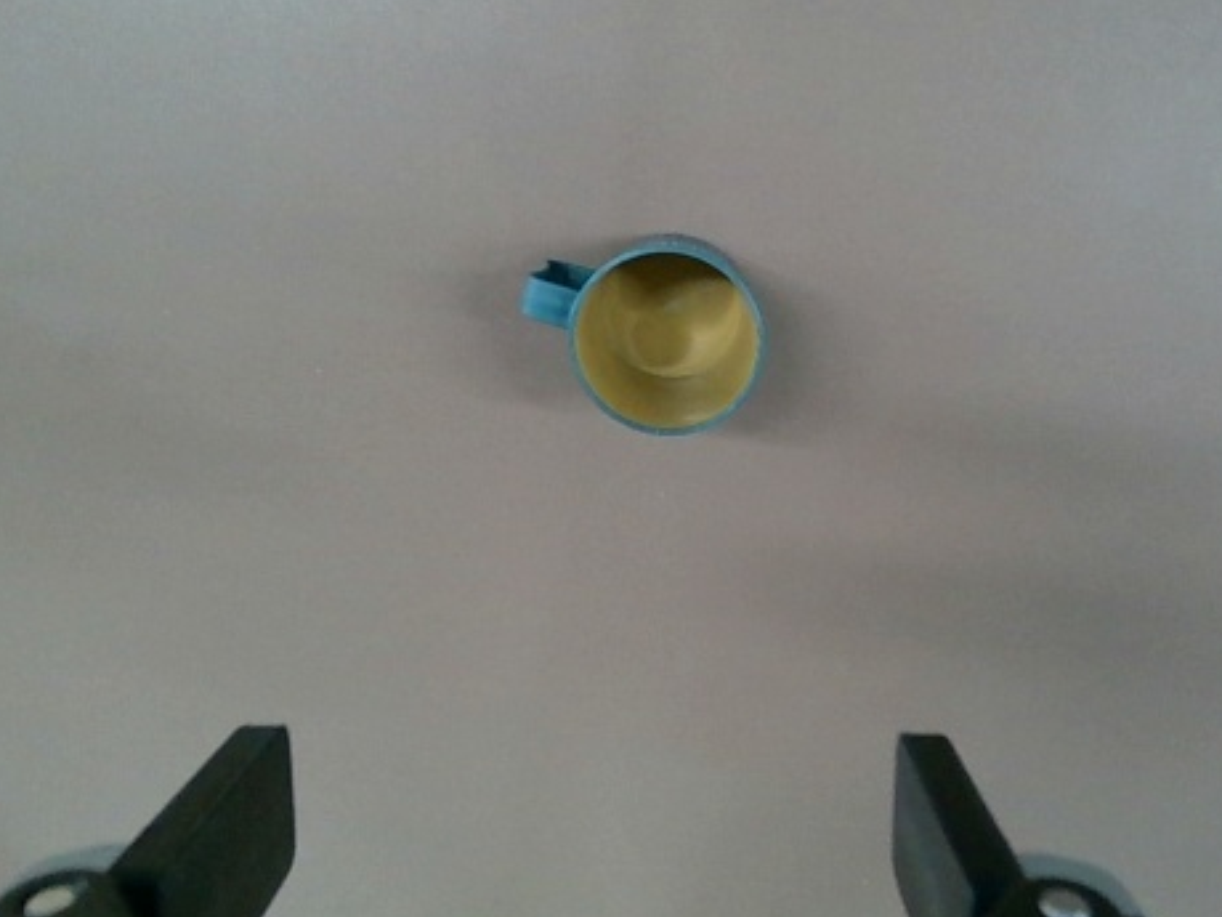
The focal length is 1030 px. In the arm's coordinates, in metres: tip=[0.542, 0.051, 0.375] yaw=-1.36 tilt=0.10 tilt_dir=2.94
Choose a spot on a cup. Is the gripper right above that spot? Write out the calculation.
Cup: at (668, 325)
Going straight down, the gripper lands at: (670, 349)
Error right in the picture ~ 0.000 m
Error up in the picture ~ 0.012 m
Picture right, in the arm's axes = (cos(yaw), sin(yaw)) = (cos(-1.36), sin(-1.36)) = (0.209, -0.978)
Picture up, in the arm's axes = (-sin(yaw), cos(yaw)) = (0.978, 0.209)
Move = error right * picture right + error up * picture up = 0.000 * (0.209, -0.978) + 0.012 * (0.978, 0.209) = (0.012, 0.003) m
Target = tip + move = (0.542, 0.051) + (0.012, 0.003) = (0.554, 0.054) m
Length of the move = sqrt(0.012**2 + 0.003**2) = 0.012 m
Lined up (within 0.02 m)? 0.012 < 0.02, so yes
